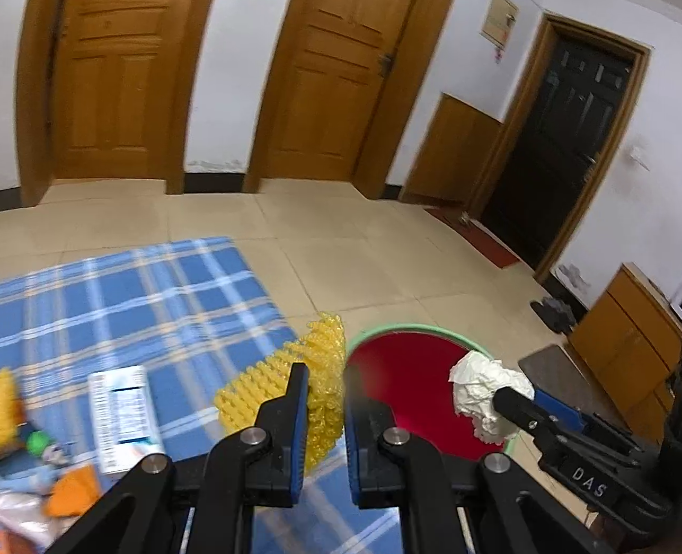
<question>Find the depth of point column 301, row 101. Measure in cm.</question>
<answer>177.7 centimetres.</answer>
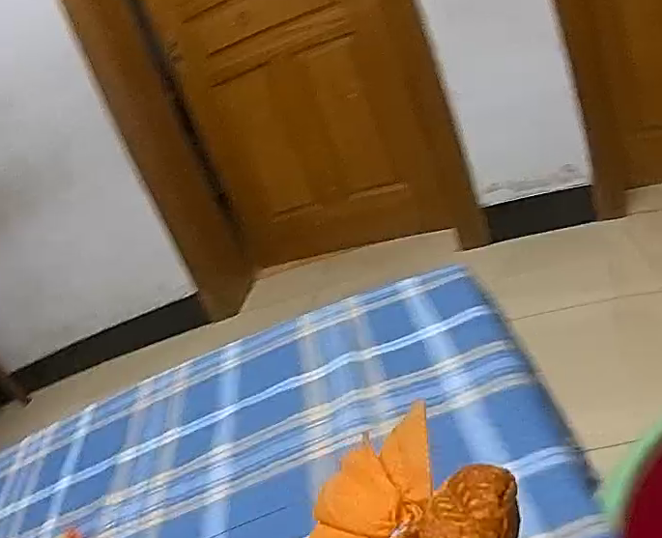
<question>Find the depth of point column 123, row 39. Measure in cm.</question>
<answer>178.7 centimetres.</answer>
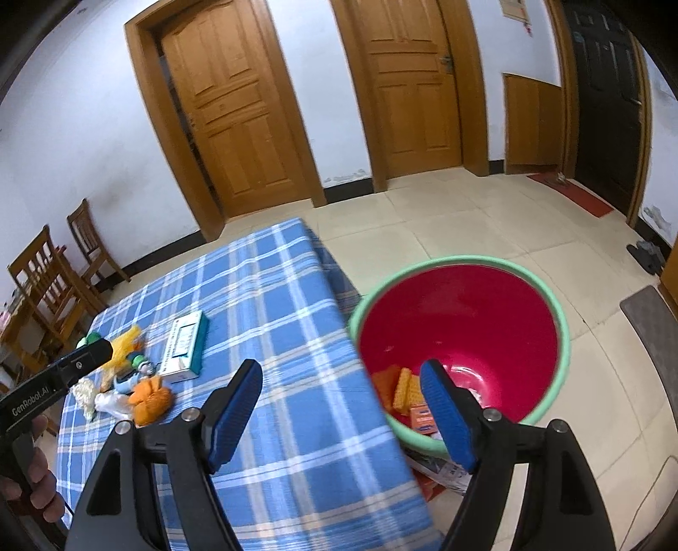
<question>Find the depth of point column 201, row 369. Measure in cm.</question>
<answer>24.9 centimetres.</answer>
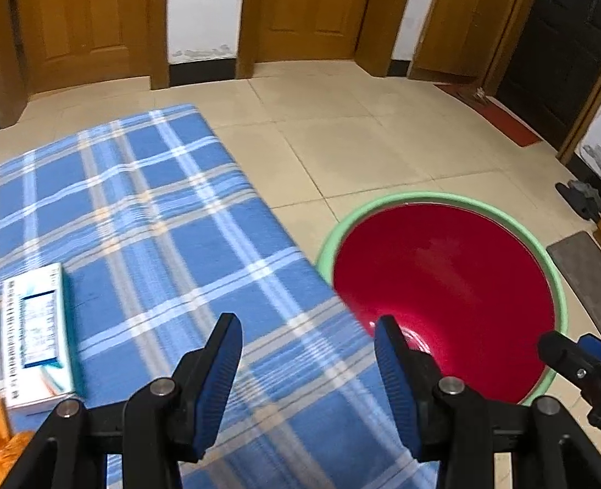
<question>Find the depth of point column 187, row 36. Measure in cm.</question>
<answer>132.1 centimetres.</answer>
